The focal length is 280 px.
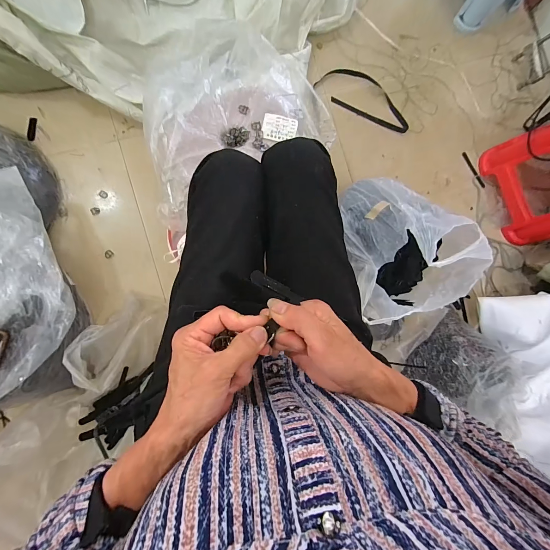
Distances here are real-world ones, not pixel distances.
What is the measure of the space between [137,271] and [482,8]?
1.274 m

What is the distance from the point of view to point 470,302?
2.723 ft

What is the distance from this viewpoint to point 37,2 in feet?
1.985

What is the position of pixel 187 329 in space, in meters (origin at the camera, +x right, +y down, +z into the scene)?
(-0.075, 0.047, 0.239)

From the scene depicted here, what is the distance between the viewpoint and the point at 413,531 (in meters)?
0.138

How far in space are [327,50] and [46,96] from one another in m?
0.810

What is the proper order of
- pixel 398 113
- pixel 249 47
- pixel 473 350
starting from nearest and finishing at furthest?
pixel 249 47, pixel 473 350, pixel 398 113

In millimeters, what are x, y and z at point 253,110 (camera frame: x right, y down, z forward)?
(-47, -357, 606)

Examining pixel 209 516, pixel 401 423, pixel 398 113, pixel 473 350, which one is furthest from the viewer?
pixel 398 113

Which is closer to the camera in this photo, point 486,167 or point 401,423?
point 401,423

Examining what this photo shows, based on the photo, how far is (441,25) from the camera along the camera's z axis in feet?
2.869

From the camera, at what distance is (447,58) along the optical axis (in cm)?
87.2

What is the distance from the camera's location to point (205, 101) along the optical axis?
585mm

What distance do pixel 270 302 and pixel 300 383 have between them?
10.5 centimetres

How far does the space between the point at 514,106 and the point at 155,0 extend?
1.091 metres

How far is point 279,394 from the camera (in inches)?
10.73

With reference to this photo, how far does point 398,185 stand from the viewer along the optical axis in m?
0.665

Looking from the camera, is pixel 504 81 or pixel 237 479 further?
pixel 504 81

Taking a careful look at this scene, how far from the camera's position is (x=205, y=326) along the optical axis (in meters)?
0.240

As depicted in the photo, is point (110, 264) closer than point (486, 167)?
Yes

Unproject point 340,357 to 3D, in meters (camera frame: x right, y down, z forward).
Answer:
(0.053, 0.067, 0.226)

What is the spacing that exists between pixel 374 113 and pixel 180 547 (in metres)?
0.994

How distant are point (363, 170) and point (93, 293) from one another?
829 mm
